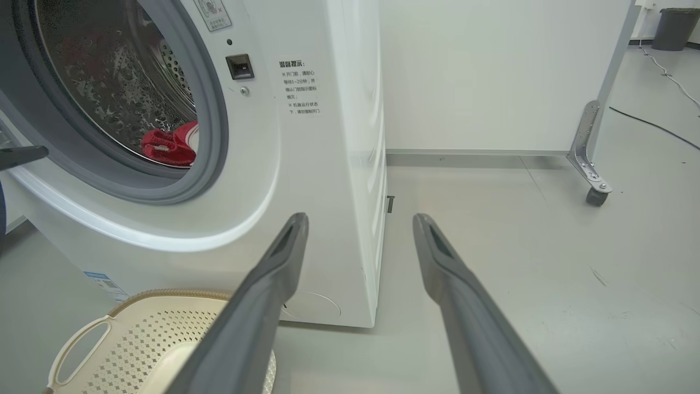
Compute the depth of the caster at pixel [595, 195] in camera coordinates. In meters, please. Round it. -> 0.67 meters
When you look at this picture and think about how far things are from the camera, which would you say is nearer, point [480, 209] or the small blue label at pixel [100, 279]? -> the small blue label at pixel [100, 279]
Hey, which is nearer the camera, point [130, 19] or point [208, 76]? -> point [208, 76]
